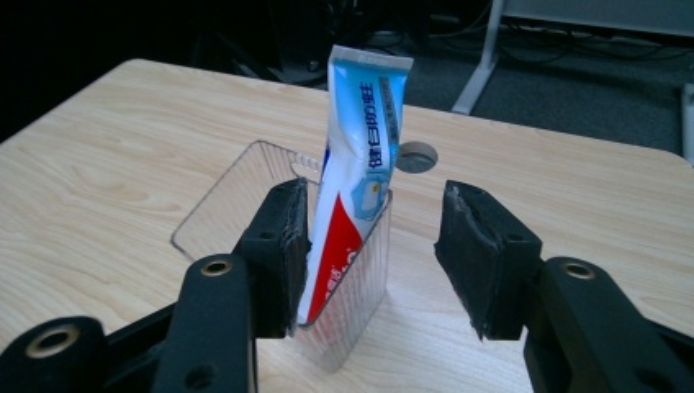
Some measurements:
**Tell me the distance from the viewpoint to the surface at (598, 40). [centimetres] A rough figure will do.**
160 centimetres

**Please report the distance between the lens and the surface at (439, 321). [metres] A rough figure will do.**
0.27 metres

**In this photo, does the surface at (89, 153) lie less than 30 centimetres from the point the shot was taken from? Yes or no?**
no

